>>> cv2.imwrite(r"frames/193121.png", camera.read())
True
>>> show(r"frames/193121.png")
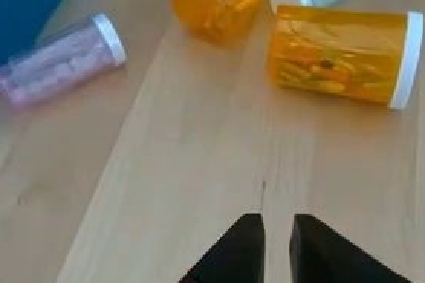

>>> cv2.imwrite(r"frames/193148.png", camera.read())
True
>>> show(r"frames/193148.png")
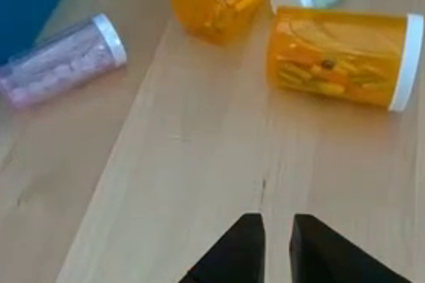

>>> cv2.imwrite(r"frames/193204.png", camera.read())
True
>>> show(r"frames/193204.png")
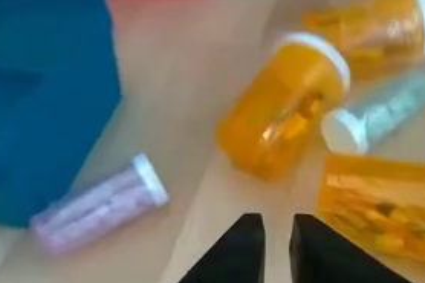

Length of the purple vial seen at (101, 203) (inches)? approx. 2.4 inches
